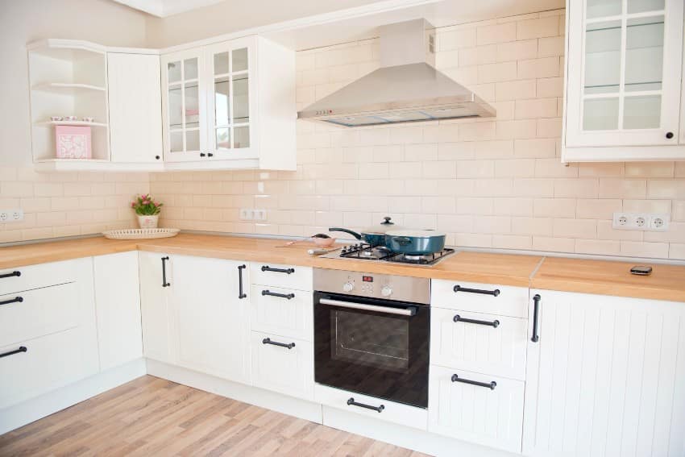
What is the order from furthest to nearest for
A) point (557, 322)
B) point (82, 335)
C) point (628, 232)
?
point (82, 335)
point (628, 232)
point (557, 322)

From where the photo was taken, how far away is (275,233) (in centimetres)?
349

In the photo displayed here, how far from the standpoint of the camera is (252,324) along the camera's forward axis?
283 cm

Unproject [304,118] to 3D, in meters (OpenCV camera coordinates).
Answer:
(-0.21, -0.61, 2.67)

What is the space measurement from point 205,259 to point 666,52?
2567 mm

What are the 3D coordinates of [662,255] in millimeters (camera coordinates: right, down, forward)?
(1573, 131, 2361)

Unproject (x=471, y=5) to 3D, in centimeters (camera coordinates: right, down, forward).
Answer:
(66, -115, 249)

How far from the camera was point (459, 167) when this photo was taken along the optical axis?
2.80m

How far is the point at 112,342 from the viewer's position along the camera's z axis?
3.10m

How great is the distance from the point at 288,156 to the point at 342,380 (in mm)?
1529

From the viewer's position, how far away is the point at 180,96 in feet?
11.1

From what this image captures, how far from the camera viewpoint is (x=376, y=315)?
7.85 feet

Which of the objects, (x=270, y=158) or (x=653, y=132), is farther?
(x=270, y=158)

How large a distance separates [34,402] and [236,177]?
190cm

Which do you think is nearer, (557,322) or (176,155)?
(557,322)

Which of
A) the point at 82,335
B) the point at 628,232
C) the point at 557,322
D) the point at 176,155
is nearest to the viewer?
the point at 557,322

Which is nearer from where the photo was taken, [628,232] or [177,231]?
[628,232]

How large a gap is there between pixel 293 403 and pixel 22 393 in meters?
1.48

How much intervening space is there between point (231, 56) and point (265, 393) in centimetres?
214

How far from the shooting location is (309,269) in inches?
102

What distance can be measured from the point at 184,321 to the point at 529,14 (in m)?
2.71

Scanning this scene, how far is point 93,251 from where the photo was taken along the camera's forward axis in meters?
2.95

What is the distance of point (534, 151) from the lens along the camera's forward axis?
2.60 meters
